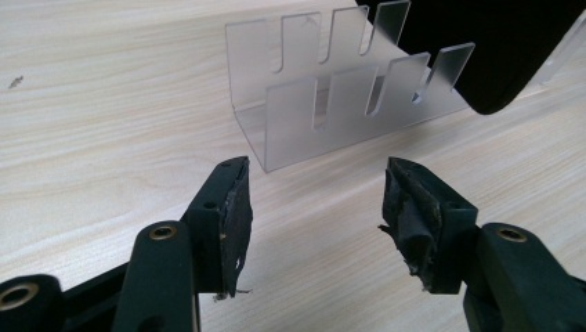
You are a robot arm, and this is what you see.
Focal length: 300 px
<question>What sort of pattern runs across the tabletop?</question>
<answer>Pale wood grain streaks.</answer>
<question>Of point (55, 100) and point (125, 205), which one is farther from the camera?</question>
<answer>point (55, 100)</answer>
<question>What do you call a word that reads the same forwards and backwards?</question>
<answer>A word that reads the same in both directions is called a palindrome.</answer>
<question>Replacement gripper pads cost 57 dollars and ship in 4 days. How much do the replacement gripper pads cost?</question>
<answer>The replacement gripper pads cost 57 dollars.</answer>
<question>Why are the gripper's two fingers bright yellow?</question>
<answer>They aren't yellow; they're black.</answer>
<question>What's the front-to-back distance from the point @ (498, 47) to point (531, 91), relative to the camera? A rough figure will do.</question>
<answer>12 centimetres</answer>
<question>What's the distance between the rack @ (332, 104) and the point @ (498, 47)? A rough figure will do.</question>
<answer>10 centimetres</answer>
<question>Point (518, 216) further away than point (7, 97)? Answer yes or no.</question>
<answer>no</answer>
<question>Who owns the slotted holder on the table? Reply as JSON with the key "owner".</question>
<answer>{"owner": "can't tell from the photo"}</answer>
